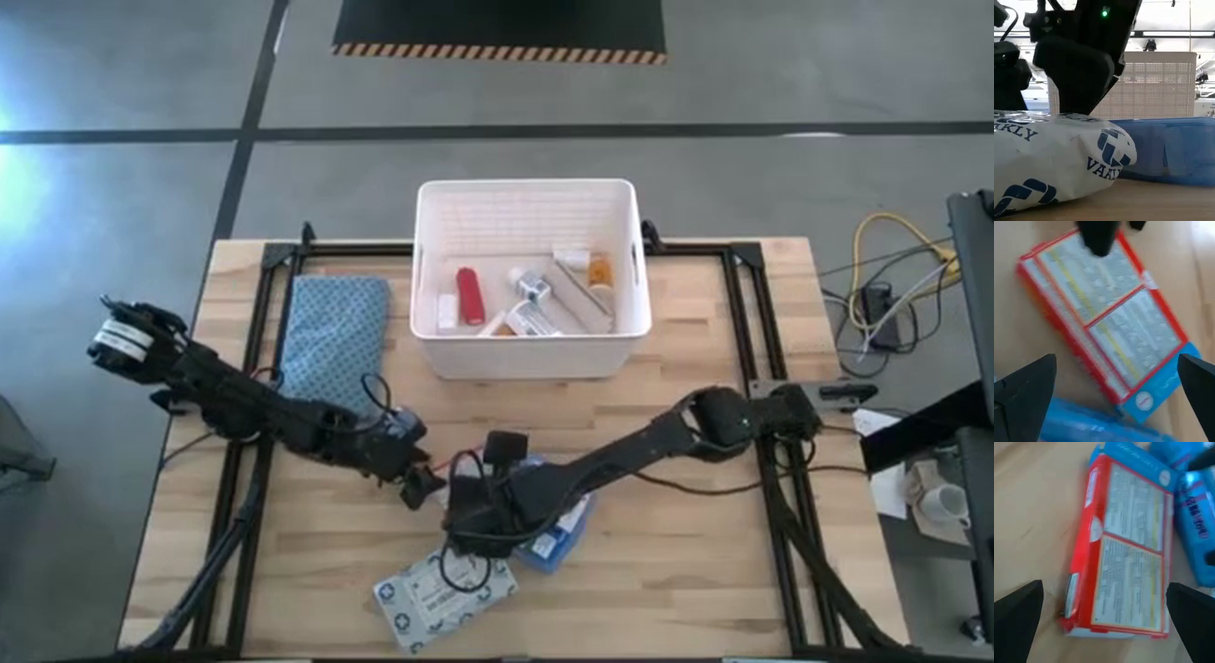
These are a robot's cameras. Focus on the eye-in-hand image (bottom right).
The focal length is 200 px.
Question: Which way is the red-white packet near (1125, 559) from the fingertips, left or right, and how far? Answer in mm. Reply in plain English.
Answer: The side offset from the fingertips to the red-white packet near (1125, 559) works out to 15 mm to the right.

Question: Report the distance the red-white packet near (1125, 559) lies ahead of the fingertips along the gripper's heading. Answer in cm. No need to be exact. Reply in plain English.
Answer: The axial distance from the jaws to the red-white packet near (1125, 559) is 3 cm.

